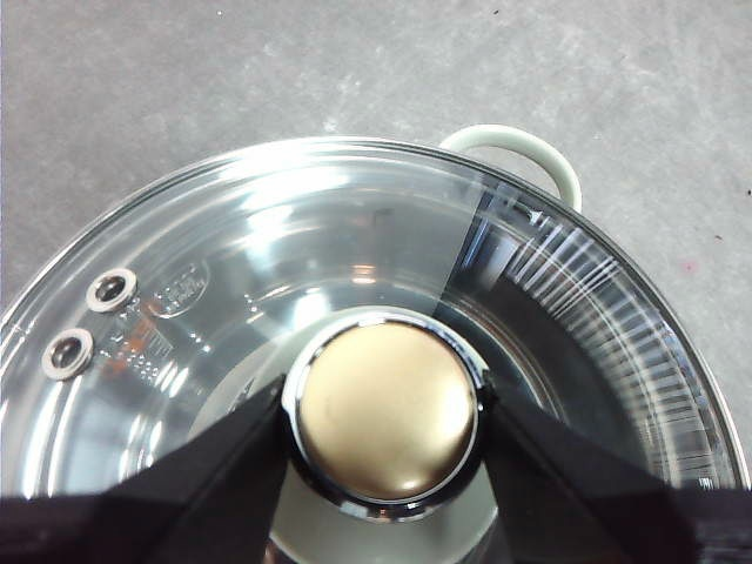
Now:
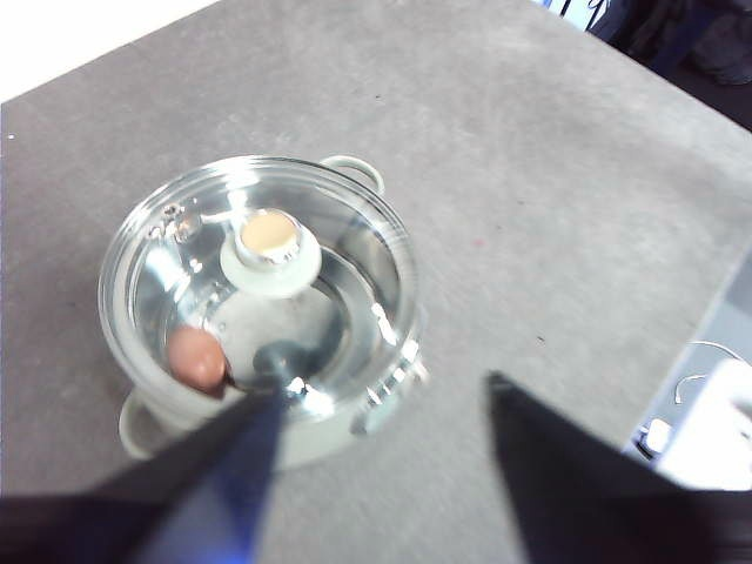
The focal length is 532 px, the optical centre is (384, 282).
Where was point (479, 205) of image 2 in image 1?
[681, 196]
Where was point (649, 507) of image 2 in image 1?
on the gripper
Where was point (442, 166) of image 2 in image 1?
[611, 128]
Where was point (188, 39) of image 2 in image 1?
out of view
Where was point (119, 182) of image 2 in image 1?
[84, 163]
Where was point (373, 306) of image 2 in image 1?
hidden
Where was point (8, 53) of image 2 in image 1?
out of view
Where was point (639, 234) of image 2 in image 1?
out of view
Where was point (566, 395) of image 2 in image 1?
out of view
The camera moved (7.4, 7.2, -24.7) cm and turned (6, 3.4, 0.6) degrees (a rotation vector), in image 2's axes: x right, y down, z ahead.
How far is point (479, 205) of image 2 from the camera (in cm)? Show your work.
Match in image 1: (681, 196)
Lens distortion: small
Corrected for the turn = (681, 196) rotated by (-6, -3.4, -0.6) degrees = (637, 251)
Shift in x = 637 − 479 = 158 px
Pixels from centre = 637 − 384 = 253 px
Depth = (focal length × move right − pixels from centre × move ahead) / shift = (532 × 7.4 − 253 × (-24.7)) / 158 = (3936.8 − (-6249.1)) / 158 = 10185.9 / 158 = 64.5 cm
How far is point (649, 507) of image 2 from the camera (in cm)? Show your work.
Match in image 1: it moves with the camera, so can't triangulate
Estimated depth ≈ 6.7 cm
